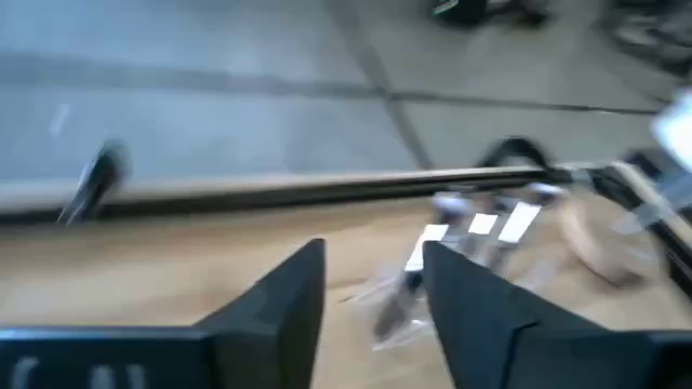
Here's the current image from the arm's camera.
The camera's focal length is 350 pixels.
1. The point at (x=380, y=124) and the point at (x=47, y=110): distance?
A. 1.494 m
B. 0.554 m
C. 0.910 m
A
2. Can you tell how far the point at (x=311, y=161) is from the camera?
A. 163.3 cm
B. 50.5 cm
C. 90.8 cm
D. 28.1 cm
A
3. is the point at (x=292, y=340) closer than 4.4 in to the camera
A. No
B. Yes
B
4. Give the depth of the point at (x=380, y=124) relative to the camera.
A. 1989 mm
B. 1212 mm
A
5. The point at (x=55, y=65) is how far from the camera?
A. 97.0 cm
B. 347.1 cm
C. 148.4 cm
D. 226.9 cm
C
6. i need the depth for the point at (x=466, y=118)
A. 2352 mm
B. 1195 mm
A
